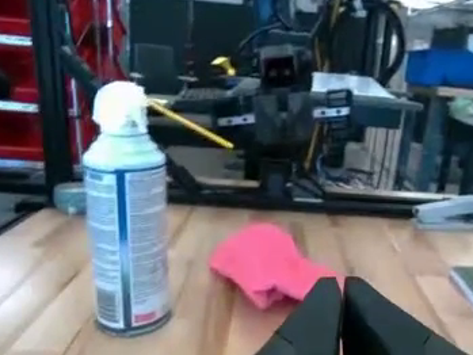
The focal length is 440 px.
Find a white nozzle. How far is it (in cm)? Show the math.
Location: (121, 98)
Edges: (119, 81), (119, 133)
Size in pixels = 133 − 81 = 52 px
Real size ≈ 4.1 cm
Depth = focal length × real size / size in pixels = 440 × 4.1 / 52 = 34.7 cm
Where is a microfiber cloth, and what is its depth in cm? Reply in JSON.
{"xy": [256, 258], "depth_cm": 46.2}
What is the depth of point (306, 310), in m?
0.08
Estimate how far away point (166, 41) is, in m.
3.88
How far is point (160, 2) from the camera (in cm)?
377.3
